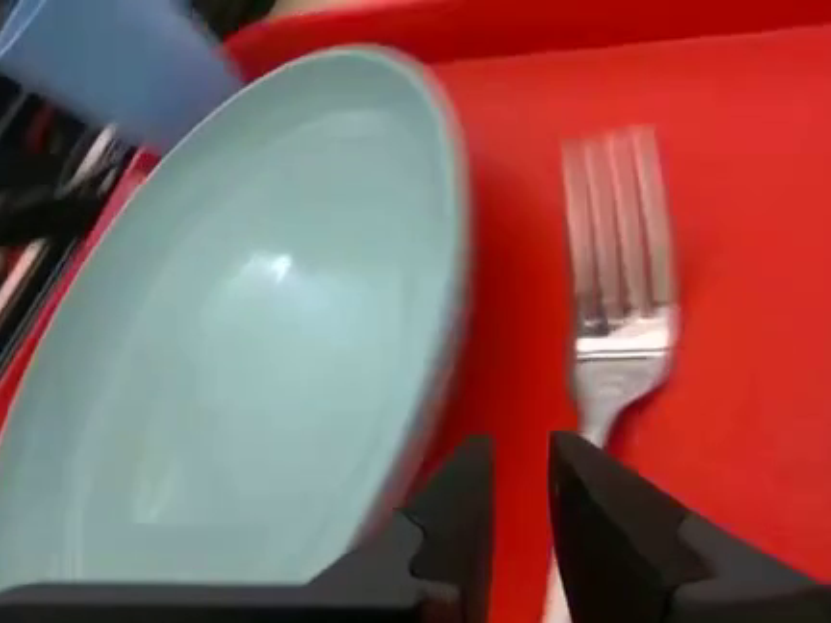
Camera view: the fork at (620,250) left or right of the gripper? Right
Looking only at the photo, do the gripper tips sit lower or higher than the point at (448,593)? Higher
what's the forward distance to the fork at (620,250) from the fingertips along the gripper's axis About 60 mm
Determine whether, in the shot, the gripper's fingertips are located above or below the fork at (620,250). Below
